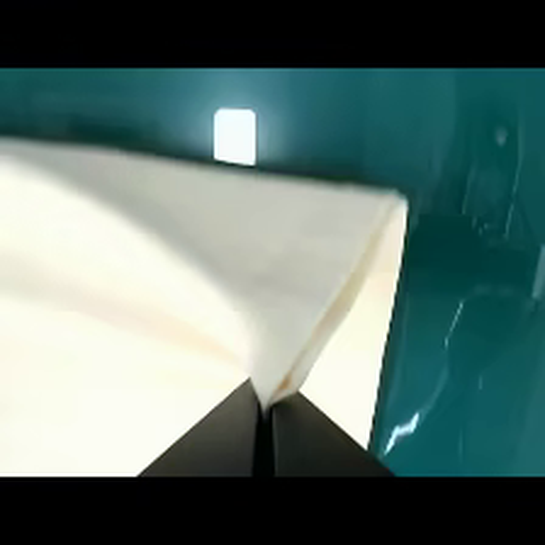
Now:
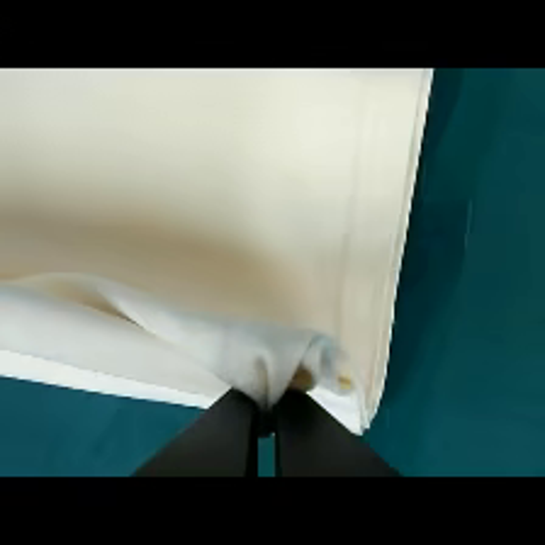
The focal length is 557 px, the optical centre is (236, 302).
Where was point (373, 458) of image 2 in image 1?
on the gripper
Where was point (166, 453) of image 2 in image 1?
on the gripper
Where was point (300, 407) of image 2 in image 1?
on the gripper
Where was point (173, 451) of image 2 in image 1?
on the gripper
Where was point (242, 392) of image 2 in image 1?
on the gripper
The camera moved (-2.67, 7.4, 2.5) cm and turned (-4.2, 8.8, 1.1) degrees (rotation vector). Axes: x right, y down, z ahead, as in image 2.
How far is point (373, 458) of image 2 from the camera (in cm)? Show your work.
Match in image 1: it moves with the camera, so can't triangulate
Depth ≈ 11.0 cm
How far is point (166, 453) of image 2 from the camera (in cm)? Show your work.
Match in image 1: it moves with the camera, so can't triangulate
Depth ≈ 11.3 cm
